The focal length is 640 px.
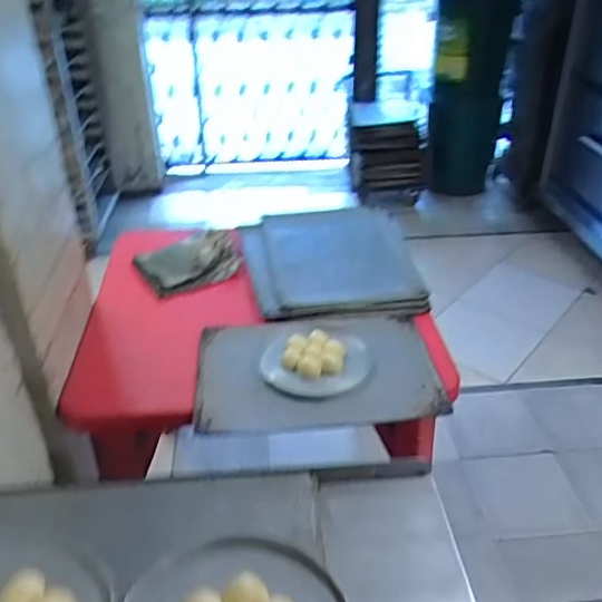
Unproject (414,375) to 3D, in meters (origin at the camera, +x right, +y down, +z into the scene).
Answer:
(0.215, 0.141, 1.205)

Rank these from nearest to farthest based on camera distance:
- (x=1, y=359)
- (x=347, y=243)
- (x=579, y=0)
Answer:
1. (x=1, y=359)
2. (x=347, y=243)
3. (x=579, y=0)

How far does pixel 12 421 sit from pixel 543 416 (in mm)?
1628

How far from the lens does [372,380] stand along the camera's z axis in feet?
3.87

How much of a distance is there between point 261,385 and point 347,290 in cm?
61.8

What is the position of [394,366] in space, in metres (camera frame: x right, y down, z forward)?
(0.178, 0.125, 1.214)

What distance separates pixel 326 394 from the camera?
3.815ft

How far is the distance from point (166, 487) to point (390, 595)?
27.7 cm

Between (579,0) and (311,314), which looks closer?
(311,314)

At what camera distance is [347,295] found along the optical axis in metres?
1.77

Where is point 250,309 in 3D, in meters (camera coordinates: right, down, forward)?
(-0.123, 0.020, 1.540)

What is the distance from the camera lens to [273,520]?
70.1 cm

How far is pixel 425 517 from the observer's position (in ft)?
2.46

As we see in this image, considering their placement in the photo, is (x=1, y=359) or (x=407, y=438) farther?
(x=407, y=438)

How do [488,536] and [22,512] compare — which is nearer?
[22,512]

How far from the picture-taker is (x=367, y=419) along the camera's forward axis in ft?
3.61

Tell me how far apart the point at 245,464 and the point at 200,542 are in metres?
0.44

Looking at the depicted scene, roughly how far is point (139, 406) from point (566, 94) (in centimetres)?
198.7

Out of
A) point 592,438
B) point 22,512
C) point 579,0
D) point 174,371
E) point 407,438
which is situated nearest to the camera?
point 22,512

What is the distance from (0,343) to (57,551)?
456 millimetres

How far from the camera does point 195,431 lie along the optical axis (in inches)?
43.29

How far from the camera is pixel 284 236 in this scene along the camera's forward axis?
5.391 feet

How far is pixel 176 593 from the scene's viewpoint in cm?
63.5
